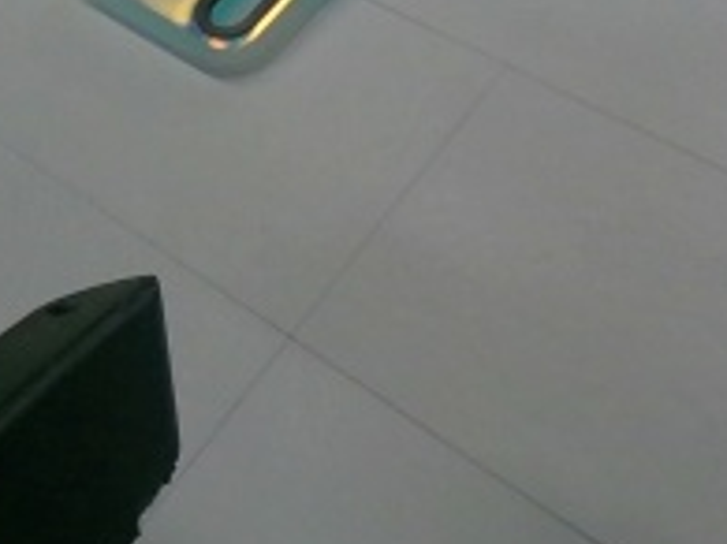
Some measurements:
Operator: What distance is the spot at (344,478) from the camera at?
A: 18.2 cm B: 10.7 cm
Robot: A
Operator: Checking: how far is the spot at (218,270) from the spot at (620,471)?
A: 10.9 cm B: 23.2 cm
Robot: A
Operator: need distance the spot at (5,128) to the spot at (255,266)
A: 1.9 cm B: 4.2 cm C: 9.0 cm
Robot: C
